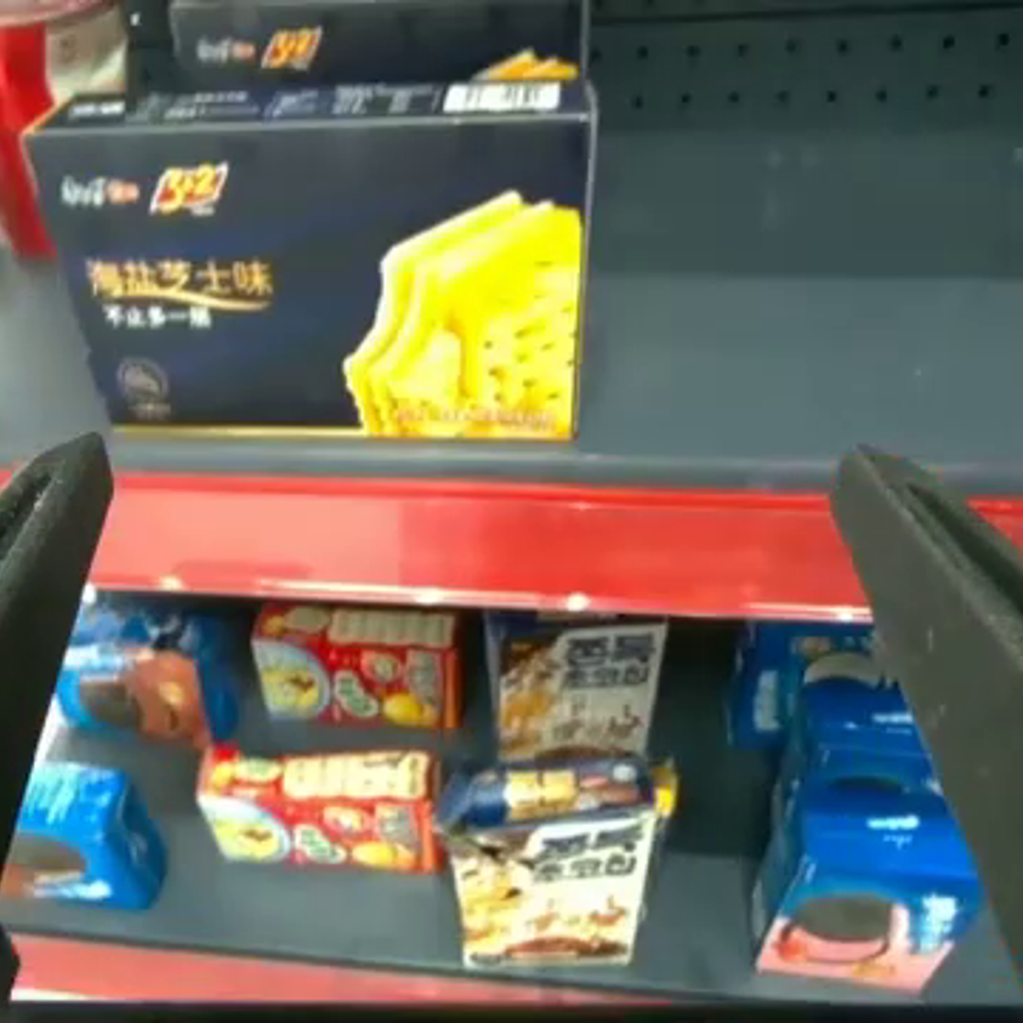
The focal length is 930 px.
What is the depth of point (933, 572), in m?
0.101
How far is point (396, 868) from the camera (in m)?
0.621
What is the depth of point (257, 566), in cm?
32.2
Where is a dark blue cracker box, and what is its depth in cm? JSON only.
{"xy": [515, 46], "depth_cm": 34.5}
